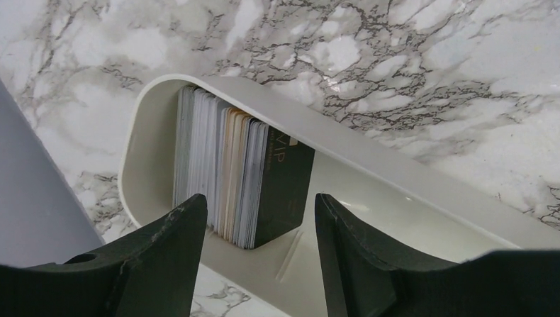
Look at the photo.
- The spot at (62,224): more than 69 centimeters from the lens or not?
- No
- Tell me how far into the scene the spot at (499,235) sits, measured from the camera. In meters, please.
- 0.133 meters
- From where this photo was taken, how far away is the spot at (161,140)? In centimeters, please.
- 19.1 centimeters
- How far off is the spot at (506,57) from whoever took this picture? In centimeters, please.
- 17.9 centimeters
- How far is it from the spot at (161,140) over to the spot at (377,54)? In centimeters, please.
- 14.7 centimeters
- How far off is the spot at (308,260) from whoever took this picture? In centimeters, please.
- 22.4 centimeters
